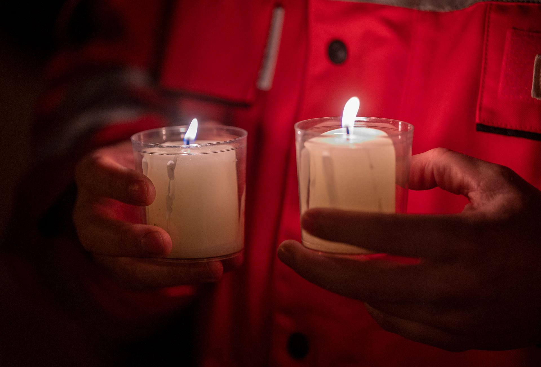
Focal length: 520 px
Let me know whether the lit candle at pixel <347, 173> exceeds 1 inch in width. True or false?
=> True
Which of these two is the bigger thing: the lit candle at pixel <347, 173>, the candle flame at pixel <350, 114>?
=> lit candle
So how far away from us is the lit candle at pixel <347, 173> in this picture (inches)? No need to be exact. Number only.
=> 9
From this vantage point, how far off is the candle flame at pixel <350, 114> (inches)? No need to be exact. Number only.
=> 10
